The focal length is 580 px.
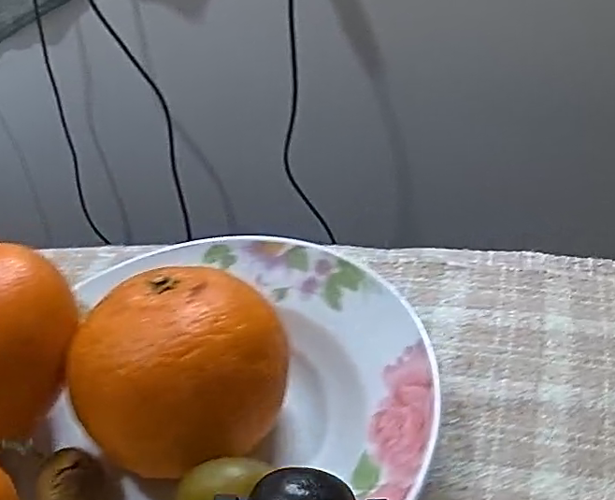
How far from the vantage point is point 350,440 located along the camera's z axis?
6.70 inches

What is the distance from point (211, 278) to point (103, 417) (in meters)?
0.055

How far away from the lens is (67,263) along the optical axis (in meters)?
0.325

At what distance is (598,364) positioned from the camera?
200 mm

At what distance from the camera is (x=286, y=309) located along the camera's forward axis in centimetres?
22.3

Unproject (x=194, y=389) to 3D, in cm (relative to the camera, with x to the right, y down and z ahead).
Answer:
(-3.1, 3.8, 15.3)

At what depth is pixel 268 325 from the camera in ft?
0.571

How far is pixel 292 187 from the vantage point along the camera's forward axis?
19.39 inches

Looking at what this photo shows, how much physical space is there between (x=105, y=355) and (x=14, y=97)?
0.461m

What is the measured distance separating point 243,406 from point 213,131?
0.359 metres

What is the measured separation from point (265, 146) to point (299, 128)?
36mm

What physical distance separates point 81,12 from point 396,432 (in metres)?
0.439

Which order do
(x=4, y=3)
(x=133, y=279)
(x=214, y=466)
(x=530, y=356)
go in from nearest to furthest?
(x=214, y=466), (x=133, y=279), (x=530, y=356), (x=4, y=3)

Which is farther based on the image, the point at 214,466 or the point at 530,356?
the point at 530,356

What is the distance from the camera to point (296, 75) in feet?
1.384

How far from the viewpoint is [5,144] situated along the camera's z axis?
21.71 inches

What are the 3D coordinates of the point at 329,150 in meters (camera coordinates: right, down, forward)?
(0.018, -0.081, 0.463)

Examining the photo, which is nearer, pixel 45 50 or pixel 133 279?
pixel 133 279

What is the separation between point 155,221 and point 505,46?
0.361 m

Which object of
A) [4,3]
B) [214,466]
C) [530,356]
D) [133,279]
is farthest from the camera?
[4,3]

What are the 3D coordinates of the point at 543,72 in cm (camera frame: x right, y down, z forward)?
(16.3, -13.1, 37.0)

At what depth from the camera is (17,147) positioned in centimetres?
54.9
